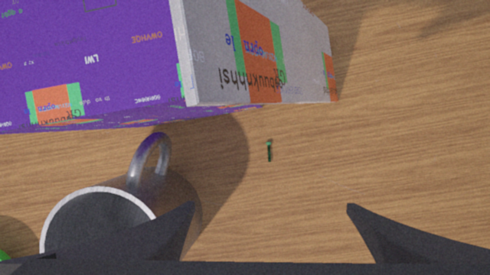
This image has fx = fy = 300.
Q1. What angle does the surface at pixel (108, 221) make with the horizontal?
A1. 89 deg

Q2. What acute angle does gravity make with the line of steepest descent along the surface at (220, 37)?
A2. 21 deg

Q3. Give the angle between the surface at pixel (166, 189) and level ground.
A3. 90 deg

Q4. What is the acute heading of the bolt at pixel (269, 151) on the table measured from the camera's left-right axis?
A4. 87 deg

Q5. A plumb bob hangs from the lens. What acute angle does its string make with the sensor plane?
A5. 83 deg

